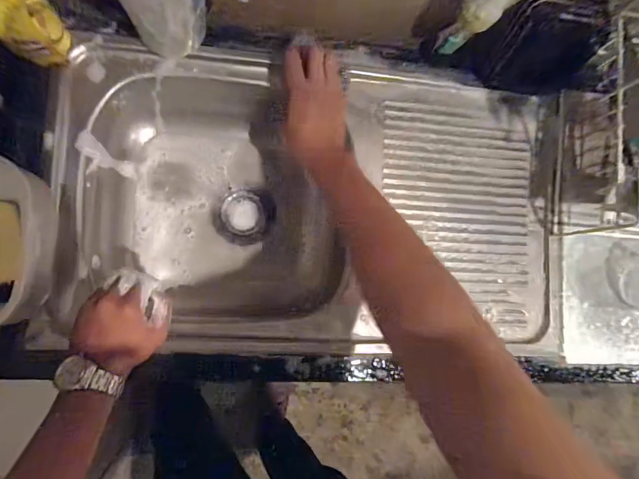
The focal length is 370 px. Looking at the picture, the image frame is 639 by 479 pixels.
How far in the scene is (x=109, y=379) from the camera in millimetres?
405

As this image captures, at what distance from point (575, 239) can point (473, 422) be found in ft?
1.348

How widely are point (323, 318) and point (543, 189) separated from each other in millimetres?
412

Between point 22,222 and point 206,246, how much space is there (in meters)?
0.261

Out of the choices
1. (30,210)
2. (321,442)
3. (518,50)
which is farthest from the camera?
(321,442)

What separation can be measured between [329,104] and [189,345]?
1.221 feet

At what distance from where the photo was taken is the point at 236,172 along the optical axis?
617 millimetres

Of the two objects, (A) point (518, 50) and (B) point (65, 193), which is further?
(A) point (518, 50)

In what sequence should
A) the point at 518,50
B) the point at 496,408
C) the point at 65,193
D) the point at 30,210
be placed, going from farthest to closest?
the point at 518,50, the point at 65,193, the point at 30,210, the point at 496,408

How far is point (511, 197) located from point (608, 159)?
0.396ft

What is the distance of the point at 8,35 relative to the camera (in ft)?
1.390

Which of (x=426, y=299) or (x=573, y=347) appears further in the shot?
(x=573, y=347)

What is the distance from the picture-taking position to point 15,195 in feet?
1.239

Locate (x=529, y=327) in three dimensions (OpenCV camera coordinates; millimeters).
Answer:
(320, 137, 604)

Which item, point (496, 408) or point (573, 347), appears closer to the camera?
point (496, 408)

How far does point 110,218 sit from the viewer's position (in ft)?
1.728

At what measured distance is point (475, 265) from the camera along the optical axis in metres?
0.591

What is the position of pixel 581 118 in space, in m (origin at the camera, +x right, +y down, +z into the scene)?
(0.413, -0.192, 0.643)

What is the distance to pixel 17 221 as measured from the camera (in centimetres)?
37.5

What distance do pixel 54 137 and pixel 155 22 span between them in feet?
0.648

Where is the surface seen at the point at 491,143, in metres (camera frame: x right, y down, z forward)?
(0.259, -0.146, 0.605)

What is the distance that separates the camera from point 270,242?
0.619 metres

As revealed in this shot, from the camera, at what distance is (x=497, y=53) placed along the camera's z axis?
567 millimetres
